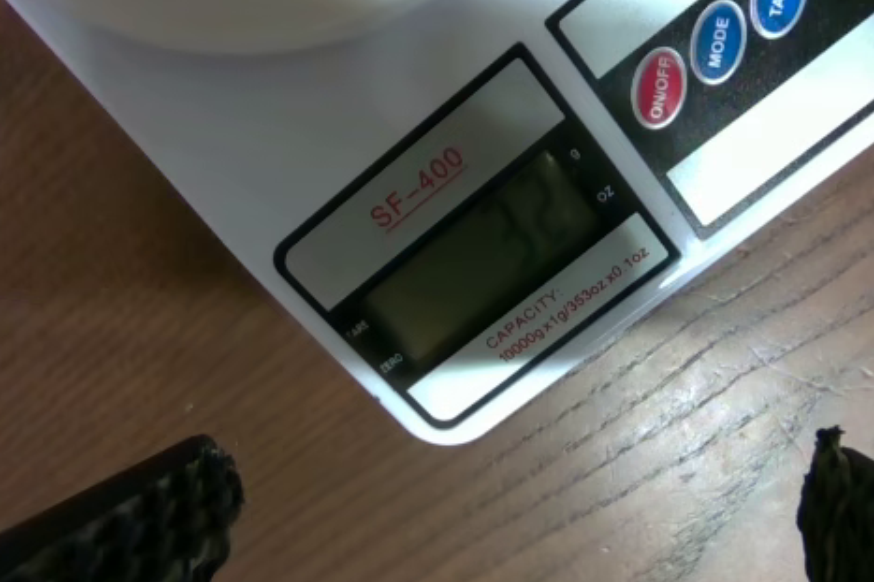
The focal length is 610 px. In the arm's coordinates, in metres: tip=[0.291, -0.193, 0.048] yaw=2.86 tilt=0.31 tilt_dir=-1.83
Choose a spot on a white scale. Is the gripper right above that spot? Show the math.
White scale: pixel (466, 266)
Where the gripper would land: (522, 386)
Gap right in the picture ≈ -0.011 m
Gap up in the picture ≈ 0.028 m
Picture right, in the arm's axes = (cos(yaw), sin(yaw)) = (cos(2.86), sin(2.86)) = (-0.961, 0.278)
Picture up, in the arm's axes = (-sin(yaw), cos(yaw)) = (-0.278, -0.961)
Move = gap right · picture right + gap up · picture up = -0.011 · (-0.961, 0.278) + 0.028 · (-0.278, -0.961) = (0.003, -0.030) m
Goal = tip + move = (0.291, -0.193) + (0.003, -0.030) = (0.294, -0.223) m
Distance to move = √(0.003² + (-0.030)²) = 0.030 m
Lined up (within 0.02 m)? 0.030 ≥ 0.02, so no
